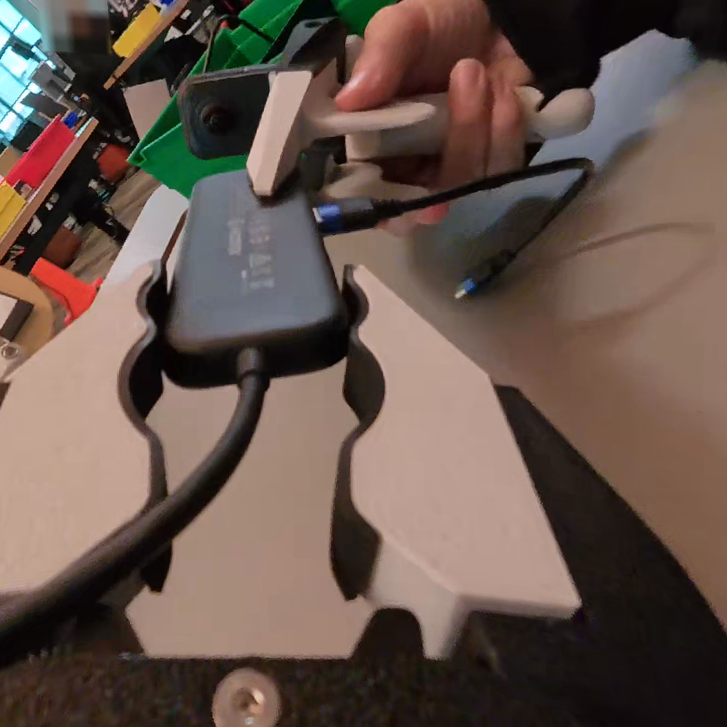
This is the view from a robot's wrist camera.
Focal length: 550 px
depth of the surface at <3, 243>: 160.0 cm
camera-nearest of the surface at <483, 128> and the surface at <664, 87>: the surface at <483, 128>
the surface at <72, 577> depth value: 5.9 cm
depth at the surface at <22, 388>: 8.3 cm
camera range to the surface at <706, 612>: 7.3 cm
